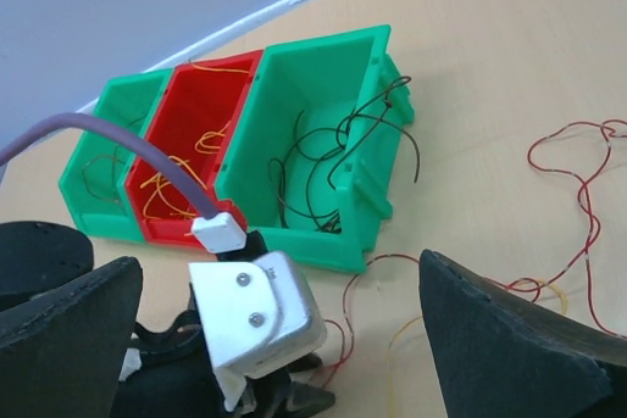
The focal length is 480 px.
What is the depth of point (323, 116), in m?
0.457
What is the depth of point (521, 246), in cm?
31.9
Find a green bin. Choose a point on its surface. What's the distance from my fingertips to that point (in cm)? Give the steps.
Where the fingertips would meet: at (278, 267), depth ≈ 14.9 cm
Green bin: at (312, 82), depth ≈ 43.2 cm
Forward = object depth - fingertip depth = 43.2 - 14.9 = 28.3 cm
Right of the fingertips ≈ 2.1 cm
Down from the fingertips ≈ -12.9 cm
Distance = √(forward² + right² + down²) = √(28.3² + 2.1² + (-12.9)²) = 31.2 cm
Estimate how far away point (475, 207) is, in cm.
34.7
